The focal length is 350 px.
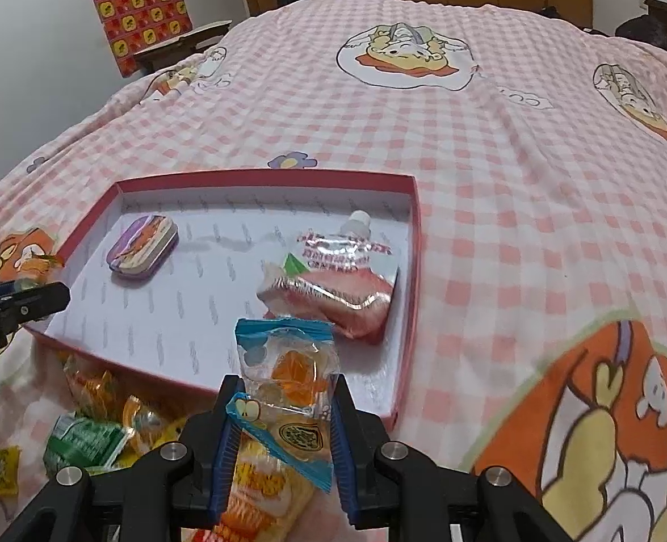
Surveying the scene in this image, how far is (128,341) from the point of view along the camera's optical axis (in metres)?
0.207

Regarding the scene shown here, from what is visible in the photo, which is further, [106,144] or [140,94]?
[140,94]

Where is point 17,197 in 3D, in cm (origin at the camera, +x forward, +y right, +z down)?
(37.5, -49.0, -13.1)

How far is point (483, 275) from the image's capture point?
21.7 centimetres

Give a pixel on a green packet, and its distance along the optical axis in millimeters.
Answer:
(87,439), 143 millimeters

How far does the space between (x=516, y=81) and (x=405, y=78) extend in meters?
0.215

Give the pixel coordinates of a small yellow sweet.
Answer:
(3, 473)

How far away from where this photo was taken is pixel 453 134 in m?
0.364

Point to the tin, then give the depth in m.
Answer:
(143,244), 0.242 m

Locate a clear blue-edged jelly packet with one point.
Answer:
(288, 374)

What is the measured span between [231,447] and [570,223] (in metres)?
0.268

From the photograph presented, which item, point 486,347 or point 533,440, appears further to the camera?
point 486,347

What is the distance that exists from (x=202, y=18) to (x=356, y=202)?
9.641 feet

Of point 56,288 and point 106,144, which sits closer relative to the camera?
point 56,288

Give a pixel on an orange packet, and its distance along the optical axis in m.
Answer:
(240, 527), 0.118 m

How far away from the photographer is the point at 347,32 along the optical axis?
657 millimetres

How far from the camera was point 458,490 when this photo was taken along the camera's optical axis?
65 mm

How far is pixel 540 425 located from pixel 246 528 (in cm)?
15.5

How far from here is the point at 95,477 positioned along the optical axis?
0.057 meters

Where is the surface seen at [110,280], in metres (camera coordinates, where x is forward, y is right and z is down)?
(0.245, -0.181, 0.005)

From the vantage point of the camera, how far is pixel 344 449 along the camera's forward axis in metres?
0.079

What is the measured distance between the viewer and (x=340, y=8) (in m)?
0.729
